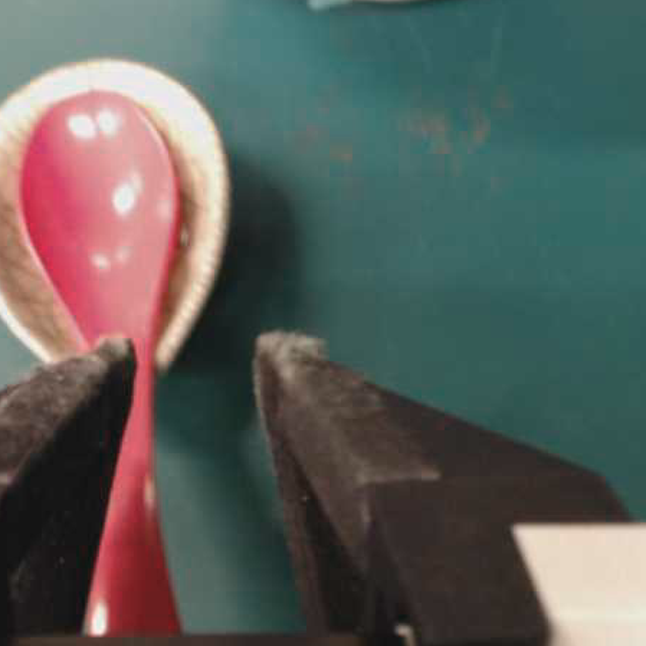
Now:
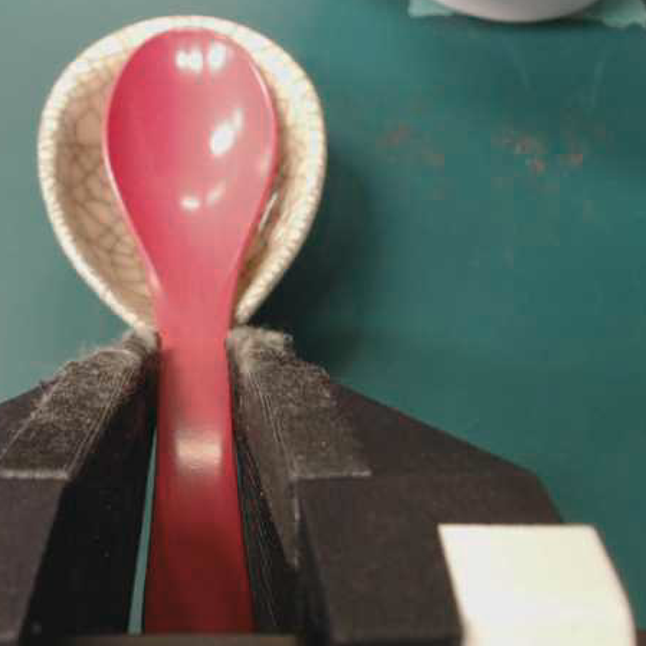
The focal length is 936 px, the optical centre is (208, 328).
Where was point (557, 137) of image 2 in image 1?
[459, 114]
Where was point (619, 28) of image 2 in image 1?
out of view
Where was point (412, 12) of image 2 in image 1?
[312, 4]
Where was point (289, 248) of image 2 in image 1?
[202, 283]
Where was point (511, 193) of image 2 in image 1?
[419, 179]
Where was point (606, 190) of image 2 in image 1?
[509, 162]
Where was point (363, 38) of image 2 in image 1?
[267, 39]
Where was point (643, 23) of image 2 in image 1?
out of view
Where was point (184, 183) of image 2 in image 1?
[100, 232]
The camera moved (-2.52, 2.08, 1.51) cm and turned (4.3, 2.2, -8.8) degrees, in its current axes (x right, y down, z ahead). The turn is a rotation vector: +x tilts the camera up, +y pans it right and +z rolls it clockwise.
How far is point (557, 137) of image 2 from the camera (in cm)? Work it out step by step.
Same point in image 1: (459, 114)
Lens distortion: small
Corrected for the turn = (459, 114) rotated by (-4.3, -2.2, 8.8) degrees = (442, 225)
Shift in x = 442 − 557 = -115 px
Pixels from centre = 442 − 208 = 234 px
Depth = (focal length × move right − pixels from centre × move ahead) ÷ shift = (936 × (-2.52) − 234 × 1.51) ÷ (-115) = (-2358.72 − 353.34) ÷ (-115) = -2712.06 ÷ (-115) = 23.6 cm
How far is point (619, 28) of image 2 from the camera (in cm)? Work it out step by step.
Same point in image 1: out of view, so can't triangulate
Depth ≈ 25.9 cm
